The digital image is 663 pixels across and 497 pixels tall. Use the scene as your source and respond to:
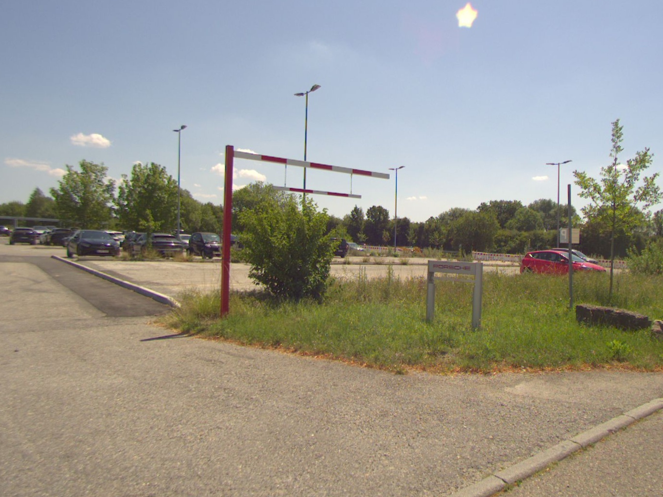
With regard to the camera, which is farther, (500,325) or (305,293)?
(305,293)

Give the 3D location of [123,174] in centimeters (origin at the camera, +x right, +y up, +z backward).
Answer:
(-2286, 790, -5516)

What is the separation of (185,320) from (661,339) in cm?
730

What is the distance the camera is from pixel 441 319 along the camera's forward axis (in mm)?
8388

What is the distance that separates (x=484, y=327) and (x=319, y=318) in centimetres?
267

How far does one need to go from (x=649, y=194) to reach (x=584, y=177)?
63.5 inches

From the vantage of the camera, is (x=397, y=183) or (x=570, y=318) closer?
(x=570, y=318)

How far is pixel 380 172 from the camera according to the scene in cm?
999

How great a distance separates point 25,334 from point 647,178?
45.9 feet

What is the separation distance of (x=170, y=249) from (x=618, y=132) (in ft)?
69.7

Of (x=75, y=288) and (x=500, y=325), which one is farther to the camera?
(x=75, y=288)

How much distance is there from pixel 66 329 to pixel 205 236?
74.7ft

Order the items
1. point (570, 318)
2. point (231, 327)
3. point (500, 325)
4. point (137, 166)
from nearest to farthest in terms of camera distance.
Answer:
1. point (231, 327)
2. point (500, 325)
3. point (570, 318)
4. point (137, 166)

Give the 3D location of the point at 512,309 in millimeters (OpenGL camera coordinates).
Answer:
(3583, -1166, -9188)

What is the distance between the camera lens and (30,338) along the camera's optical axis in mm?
6595

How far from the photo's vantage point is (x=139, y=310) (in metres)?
8.85

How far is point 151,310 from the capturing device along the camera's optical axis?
8.87 meters

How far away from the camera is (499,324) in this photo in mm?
7816

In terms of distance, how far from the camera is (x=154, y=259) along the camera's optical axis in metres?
23.9

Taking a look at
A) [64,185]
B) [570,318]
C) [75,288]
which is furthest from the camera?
[64,185]

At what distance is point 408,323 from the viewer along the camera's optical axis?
737 centimetres

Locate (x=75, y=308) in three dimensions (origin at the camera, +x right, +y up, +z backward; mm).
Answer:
(-4544, -1034, -8962)

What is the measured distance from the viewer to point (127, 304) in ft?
31.2
